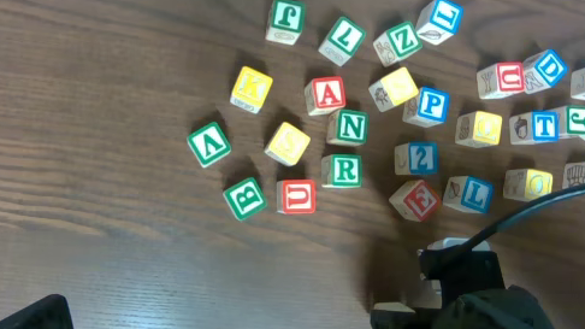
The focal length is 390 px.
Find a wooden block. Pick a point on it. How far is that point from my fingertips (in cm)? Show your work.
Where the fingertips would meet: at (253, 318), depth ≈ 9.5 cm
Wooden block: at (290, 141), depth ≈ 36.2 cm
Forward = object depth − fingertip depth = 36.2 − 9.5 = 26.7 cm
Right of the fingertips ≈ 3.2 cm
Down from the fingertips ≈ -6.9 cm
Distance = √(forward² + right² + down²) = √(26.7² + 3.2² + (-6.9)²) = 27.8 cm
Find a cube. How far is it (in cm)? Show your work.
Position in the image: (287, 10)
Opposite edges: (281, 42), (290, 1)
Size in pixels = √((290 − 281)² + (42 − 1)²) = 42 px
Real size ≈ 3.8 cm
Depth = focal length × real size / size in pixels = 390 × 3.8 / 42 = 35.3 cm
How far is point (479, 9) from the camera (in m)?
0.429
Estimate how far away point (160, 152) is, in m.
0.375
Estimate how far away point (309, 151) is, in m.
0.395
